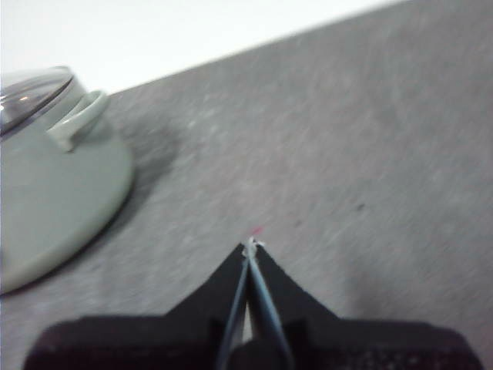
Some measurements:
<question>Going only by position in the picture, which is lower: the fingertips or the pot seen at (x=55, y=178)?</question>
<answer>The fingertips are lower in the picture.</answer>
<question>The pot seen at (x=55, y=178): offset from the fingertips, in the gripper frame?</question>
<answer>In the end effector's own frame, reaching the pot seen at (x=55, y=178) takes a move of 172 millimetres left, 34 millimetres down and 172 millimetres forward.</answer>
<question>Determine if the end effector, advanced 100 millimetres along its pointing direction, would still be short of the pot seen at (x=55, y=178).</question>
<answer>Yes.</answer>
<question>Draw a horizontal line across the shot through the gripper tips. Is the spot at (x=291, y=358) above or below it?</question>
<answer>In the shot, the spot at (x=291, y=358) is below the gripper tips.</answer>
